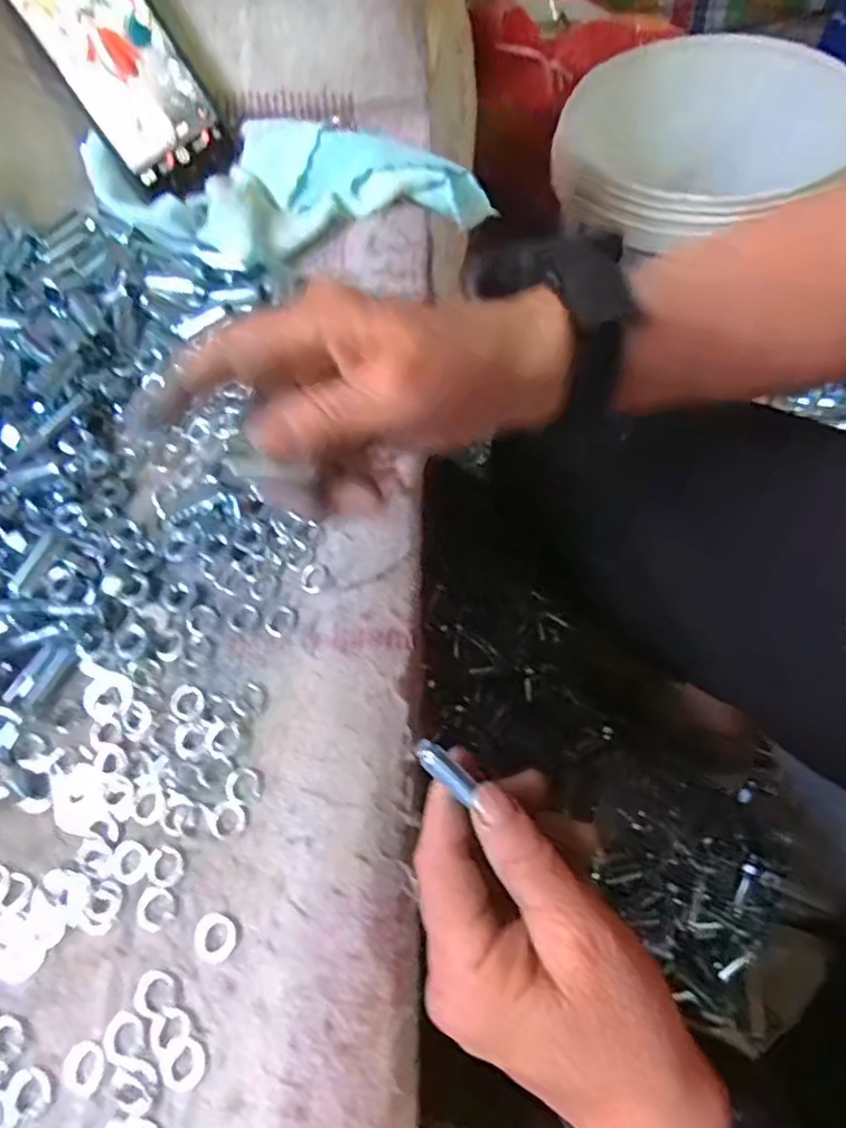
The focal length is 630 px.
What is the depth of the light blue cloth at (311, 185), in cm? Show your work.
Endpoints: (101, 209), (469, 172)
Real span ≈ 23.6 cm
Span in pixels = √((469 − 101)² + (209 − 172)²) = 370 px
Depth = focal length × real span / span in pixels = 630 × 23.6 / 370 = 40.2 cm
